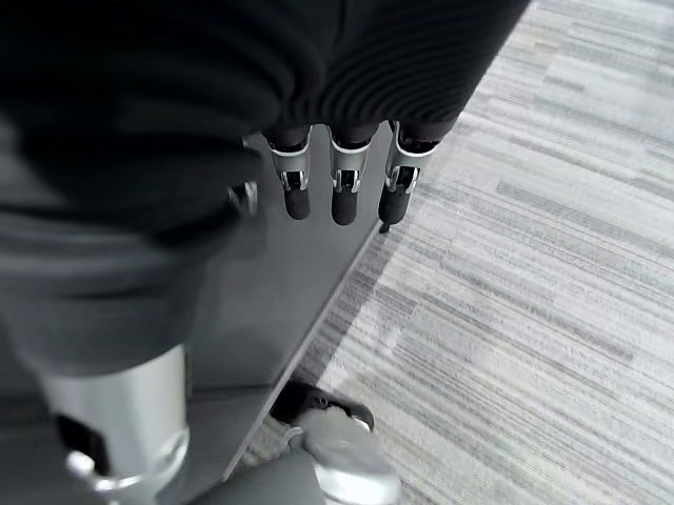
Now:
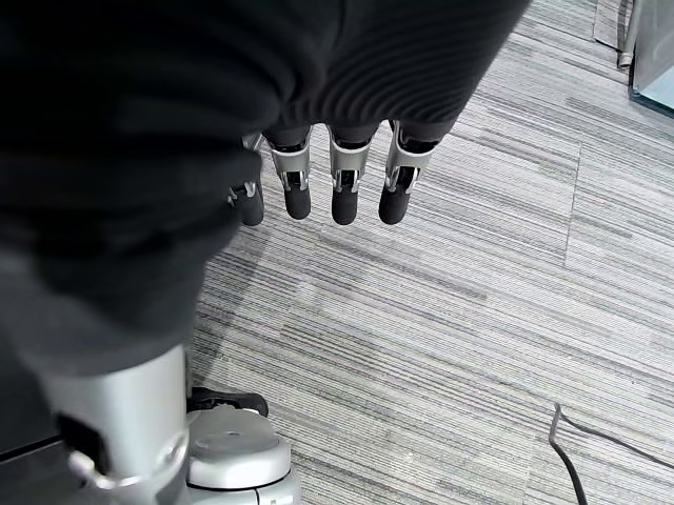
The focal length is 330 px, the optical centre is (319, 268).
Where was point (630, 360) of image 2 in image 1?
out of view
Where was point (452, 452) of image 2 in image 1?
out of view
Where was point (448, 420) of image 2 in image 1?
[571, 487]
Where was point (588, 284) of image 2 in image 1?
out of view
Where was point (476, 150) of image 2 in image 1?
[631, 194]
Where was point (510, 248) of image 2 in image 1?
[666, 306]
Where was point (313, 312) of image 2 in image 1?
[427, 338]
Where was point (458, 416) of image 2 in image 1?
[584, 485]
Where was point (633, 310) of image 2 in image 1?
out of view
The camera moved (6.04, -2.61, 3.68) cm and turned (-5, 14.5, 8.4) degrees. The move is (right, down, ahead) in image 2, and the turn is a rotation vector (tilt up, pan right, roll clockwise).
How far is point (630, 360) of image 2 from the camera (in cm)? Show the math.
Match in image 1: out of view, so can't triangulate
Depth ≈ 59.3 cm
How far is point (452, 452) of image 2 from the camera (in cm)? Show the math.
Match in image 1: out of view, so can't triangulate
Depth ≈ 53.8 cm
